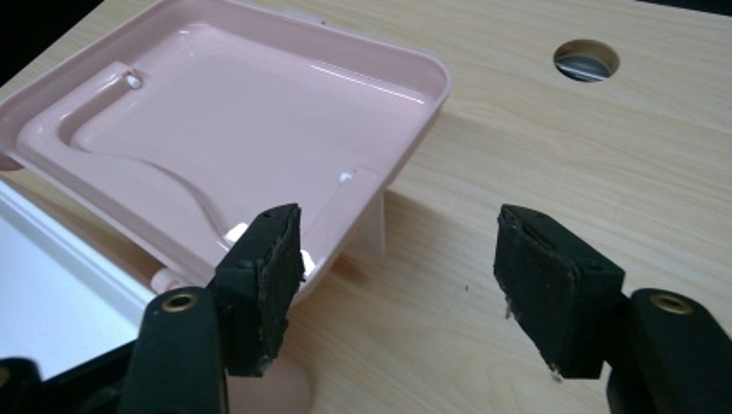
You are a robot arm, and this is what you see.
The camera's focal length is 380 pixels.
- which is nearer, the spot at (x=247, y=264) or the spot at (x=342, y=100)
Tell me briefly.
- the spot at (x=247, y=264)
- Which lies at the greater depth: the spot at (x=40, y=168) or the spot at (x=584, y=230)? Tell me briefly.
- It would be the spot at (x=584, y=230).
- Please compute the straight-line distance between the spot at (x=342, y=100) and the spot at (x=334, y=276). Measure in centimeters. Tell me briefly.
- About 11.6 cm.
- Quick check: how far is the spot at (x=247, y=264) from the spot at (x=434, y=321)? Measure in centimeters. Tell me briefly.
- The distance is about 18.6 cm.
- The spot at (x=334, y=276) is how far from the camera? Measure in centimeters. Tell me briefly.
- Roughly 25.7 cm from the viewpoint.
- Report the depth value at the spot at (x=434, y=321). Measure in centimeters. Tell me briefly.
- I'd estimate 23.4 cm.
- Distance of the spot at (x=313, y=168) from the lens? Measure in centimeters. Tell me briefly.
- Close to 19.7 cm.
